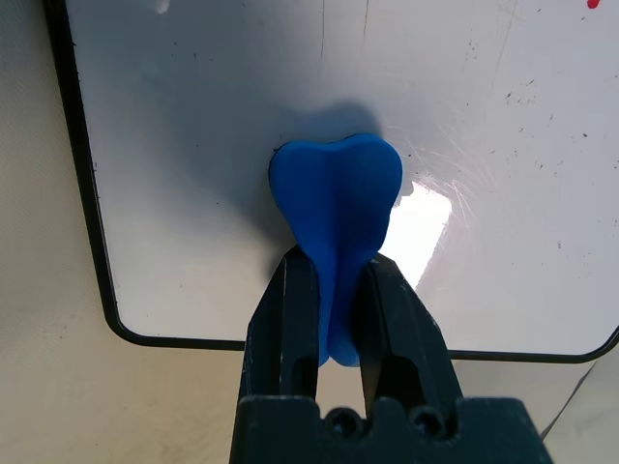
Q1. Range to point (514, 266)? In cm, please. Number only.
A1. 14.1

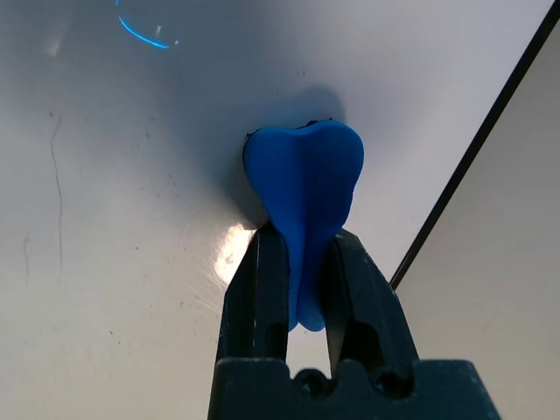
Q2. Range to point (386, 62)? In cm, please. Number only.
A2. 10.6

